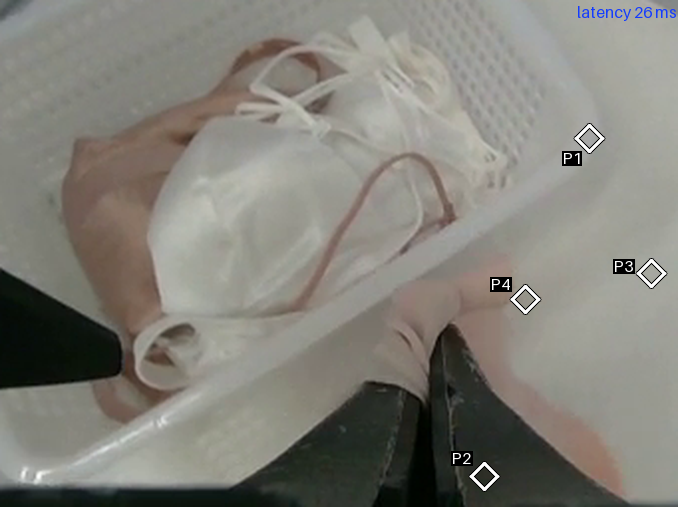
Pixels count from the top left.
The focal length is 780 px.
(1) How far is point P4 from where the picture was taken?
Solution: Somewhere near 47.4 centimeters.
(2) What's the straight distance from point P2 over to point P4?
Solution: Around 40.9 centimeters, point to point.
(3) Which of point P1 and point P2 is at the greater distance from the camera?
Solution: Point P1 is the farther one.
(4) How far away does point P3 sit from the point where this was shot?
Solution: I'd estimate 46.4 centimeters.
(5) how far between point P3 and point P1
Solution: About 12.0 centimeters apart.
